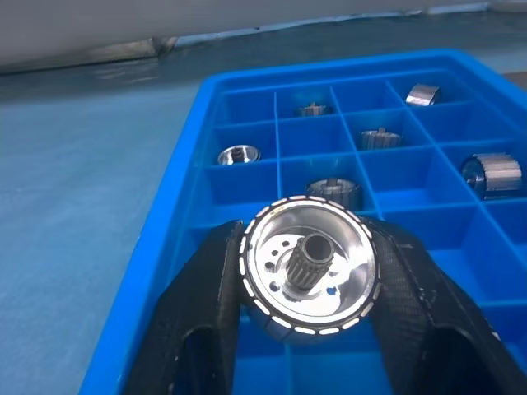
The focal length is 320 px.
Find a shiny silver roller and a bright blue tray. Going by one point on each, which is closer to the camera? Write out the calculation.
Shiny silver roller: at (309, 276), depth ≈ 8.0 cm
Bright blue tray: at (248, 99), depth ≈ 29.7 cm
Compare the depths: 8.0 < 29.7
Closer: shiny silver roller
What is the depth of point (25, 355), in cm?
17.6
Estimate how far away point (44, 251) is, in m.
0.239
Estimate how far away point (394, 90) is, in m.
0.278
